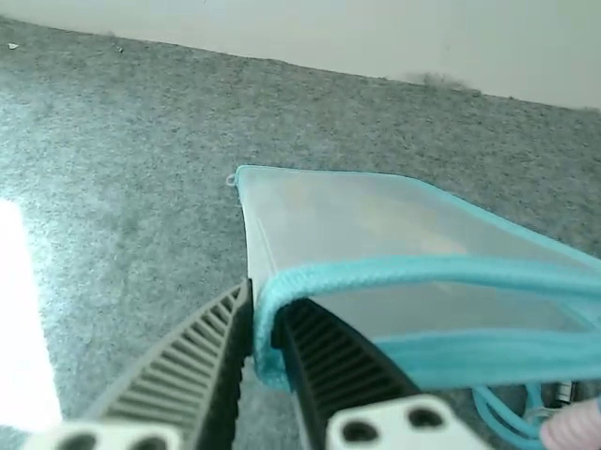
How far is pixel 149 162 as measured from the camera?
32.3cm

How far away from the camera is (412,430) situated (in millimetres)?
72

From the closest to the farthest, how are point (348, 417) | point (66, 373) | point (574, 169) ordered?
point (348, 417) < point (66, 373) < point (574, 169)

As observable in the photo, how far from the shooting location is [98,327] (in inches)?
9.28

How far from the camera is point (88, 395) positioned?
0.21 m

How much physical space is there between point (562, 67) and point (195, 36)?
345 millimetres

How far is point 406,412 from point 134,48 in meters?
0.45

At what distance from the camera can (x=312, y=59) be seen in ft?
1.38

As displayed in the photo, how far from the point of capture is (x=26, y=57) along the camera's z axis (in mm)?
401

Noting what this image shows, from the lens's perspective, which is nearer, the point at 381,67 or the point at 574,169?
the point at 574,169

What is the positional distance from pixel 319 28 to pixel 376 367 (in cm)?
37.7

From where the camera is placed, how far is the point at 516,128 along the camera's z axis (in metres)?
0.38

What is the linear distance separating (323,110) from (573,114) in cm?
23.8

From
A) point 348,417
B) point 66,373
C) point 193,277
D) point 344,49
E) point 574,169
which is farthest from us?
point 344,49

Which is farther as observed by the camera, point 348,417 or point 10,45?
point 10,45

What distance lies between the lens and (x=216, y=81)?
398 mm

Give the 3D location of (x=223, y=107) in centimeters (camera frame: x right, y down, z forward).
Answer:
(-6.6, -10.5, 37.4)

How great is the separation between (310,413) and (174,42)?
0.44 m

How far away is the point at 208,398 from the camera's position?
82 millimetres

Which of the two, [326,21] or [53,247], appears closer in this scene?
[53,247]

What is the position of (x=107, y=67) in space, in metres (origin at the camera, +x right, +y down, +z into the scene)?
(-0.179, -0.150, 0.400)

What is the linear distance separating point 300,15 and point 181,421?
0.39m

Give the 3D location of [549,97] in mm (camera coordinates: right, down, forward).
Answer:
(237, -123, 403)
